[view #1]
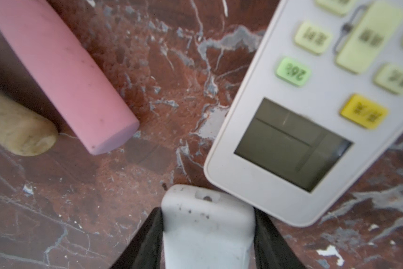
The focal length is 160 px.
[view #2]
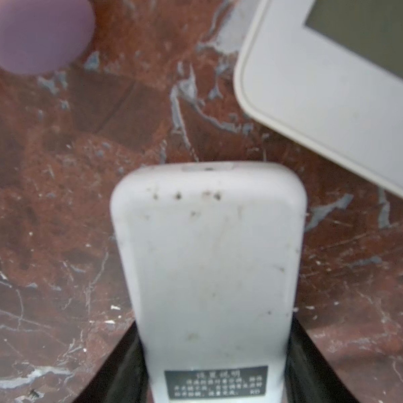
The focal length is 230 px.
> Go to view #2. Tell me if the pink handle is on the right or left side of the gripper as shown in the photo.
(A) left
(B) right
A
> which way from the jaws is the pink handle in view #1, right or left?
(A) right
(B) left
B
